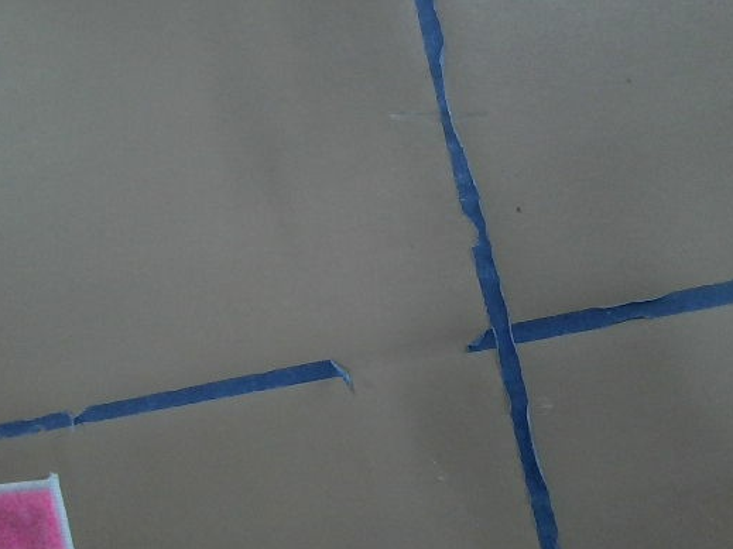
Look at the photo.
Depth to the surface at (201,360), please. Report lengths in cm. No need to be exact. I'd say 37 cm.
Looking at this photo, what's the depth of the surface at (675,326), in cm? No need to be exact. Approximately 30 cm.
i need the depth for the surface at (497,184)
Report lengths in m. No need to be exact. Somewhere near 0.32 m.
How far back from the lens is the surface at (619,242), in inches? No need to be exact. Maybe 12 in.
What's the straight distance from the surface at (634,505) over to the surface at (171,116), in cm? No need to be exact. They're about 31 cm apart.
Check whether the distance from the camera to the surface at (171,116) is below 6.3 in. No.
